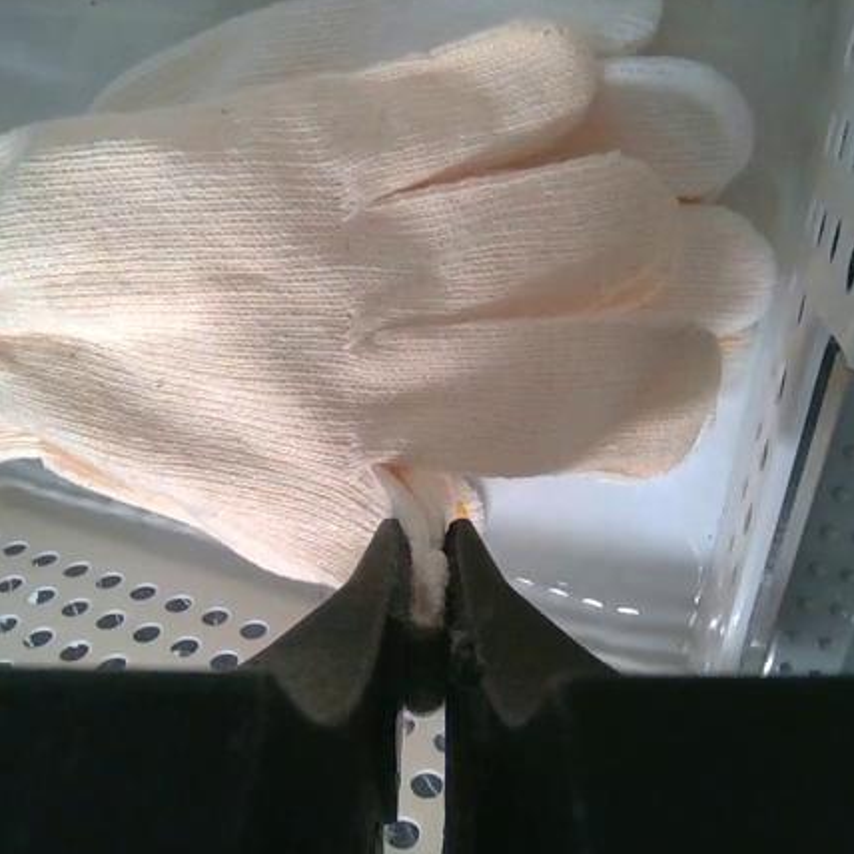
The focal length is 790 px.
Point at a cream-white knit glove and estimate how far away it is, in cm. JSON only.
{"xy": [266, 304], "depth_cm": 14.9}
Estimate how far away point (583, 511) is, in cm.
21.6
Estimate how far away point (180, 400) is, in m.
0.16
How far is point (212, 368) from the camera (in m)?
0.16
